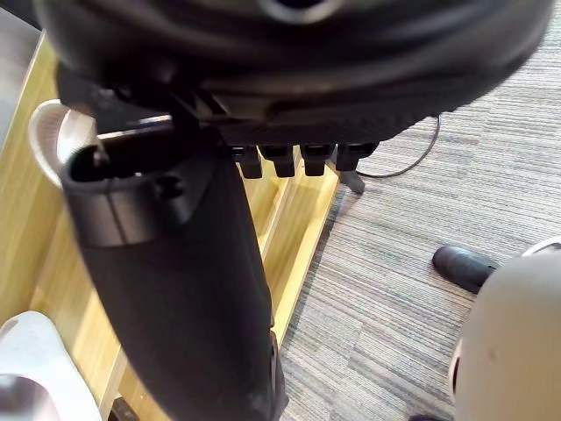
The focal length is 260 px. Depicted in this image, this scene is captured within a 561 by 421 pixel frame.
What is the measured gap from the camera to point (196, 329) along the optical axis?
5.1cm

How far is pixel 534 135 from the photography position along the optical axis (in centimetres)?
47.7

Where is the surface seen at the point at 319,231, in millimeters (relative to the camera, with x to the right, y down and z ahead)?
(66, 39, 550)

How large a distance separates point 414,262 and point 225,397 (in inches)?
21.45

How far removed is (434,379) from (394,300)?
0.148 m

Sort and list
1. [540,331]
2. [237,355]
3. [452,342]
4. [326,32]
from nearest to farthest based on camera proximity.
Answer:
[326,32] → [237,355] → [540,331] → [452,342]

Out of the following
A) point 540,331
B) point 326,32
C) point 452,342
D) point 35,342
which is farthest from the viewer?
point 452,342

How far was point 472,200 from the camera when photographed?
50.5 cm

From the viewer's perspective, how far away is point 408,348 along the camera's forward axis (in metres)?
0.511

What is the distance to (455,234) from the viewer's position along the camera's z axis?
0.508 meters

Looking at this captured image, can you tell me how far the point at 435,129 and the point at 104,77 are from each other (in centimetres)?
63.7

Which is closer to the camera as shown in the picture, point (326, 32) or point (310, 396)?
point (326, 32)

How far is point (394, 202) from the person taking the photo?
0.571m

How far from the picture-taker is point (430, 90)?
4.3 cm

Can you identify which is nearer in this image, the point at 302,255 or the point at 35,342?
the point at 35,342

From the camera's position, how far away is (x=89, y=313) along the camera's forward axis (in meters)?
0.265

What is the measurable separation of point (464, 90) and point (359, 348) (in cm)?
60.3

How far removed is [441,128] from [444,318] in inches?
15.02

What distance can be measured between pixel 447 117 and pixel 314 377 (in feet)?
2.063

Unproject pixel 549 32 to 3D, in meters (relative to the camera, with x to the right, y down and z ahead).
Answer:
(0.506, -0.350, 0.490)

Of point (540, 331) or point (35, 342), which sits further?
point (35, 342)

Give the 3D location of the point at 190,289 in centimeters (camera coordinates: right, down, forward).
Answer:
(-1.8, 1.4, 4.9)

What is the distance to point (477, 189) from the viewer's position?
0.504 metres
